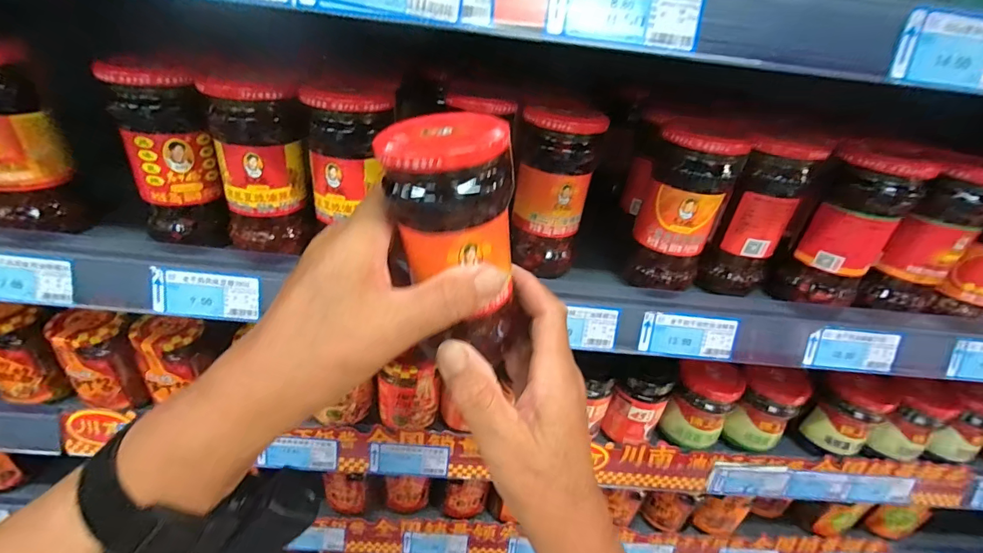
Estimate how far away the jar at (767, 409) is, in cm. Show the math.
Edges: (781, 368), (753, 452)
Actual size ≈ 9.7 cm
Size in the image = √((781 − 753)² + (452 − 368)²) = 89 px
Focal length ≈ 430 px
Depth = focal length × actual size / size in the image = 430 × 9.7 / 89 = 46.9 cm
